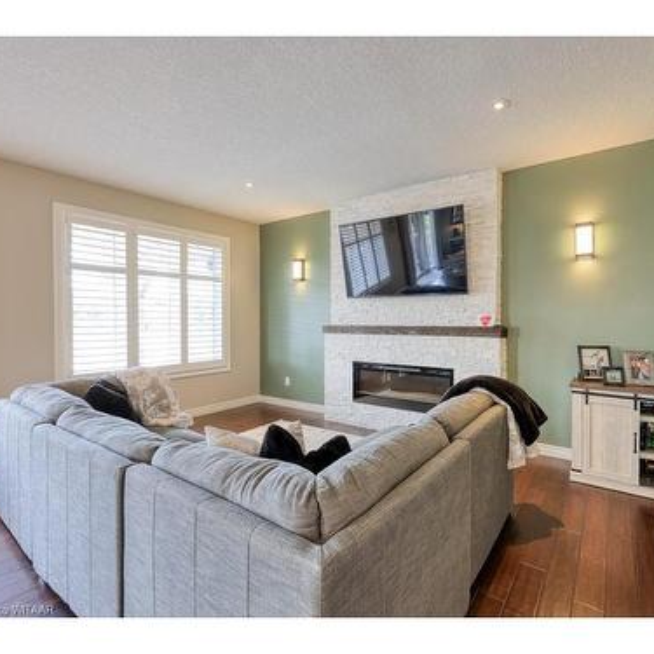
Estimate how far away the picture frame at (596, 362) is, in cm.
324.8
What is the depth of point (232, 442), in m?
1.524
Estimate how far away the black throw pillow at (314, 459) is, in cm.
141.7
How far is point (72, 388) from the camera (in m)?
2.795
